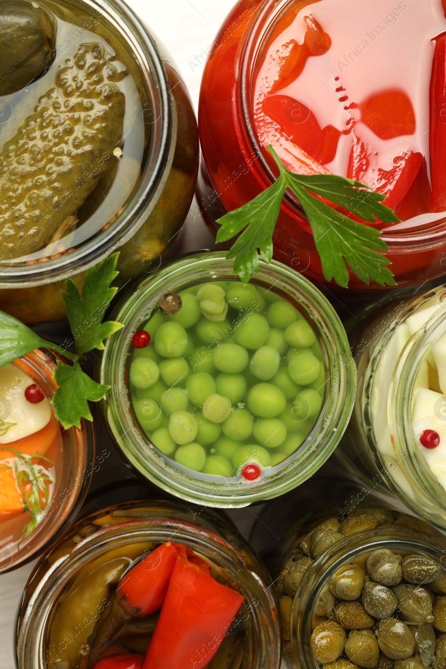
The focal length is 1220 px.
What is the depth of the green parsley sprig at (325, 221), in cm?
33.1
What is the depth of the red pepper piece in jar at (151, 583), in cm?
35.5
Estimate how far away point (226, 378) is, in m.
0.36
